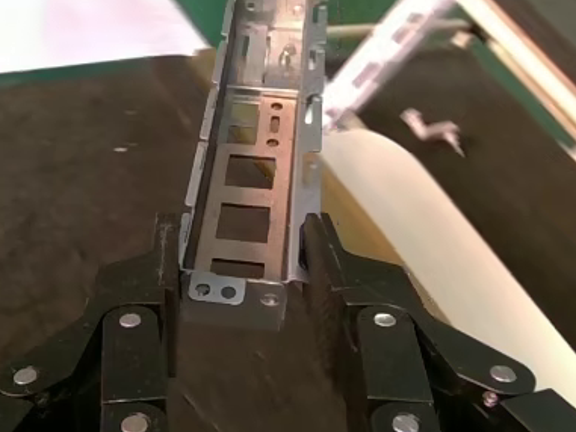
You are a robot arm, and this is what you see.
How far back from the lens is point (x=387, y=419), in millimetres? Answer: Roughly 96 mm
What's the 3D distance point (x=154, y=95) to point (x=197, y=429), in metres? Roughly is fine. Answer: Roughly 0.18 m
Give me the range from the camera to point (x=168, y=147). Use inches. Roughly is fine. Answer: Roughly 13 in
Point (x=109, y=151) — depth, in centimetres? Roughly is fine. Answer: Roughly 31 cm
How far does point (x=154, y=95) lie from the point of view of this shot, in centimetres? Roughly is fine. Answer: Roughly 35 cm
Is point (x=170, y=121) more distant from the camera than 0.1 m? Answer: Yes
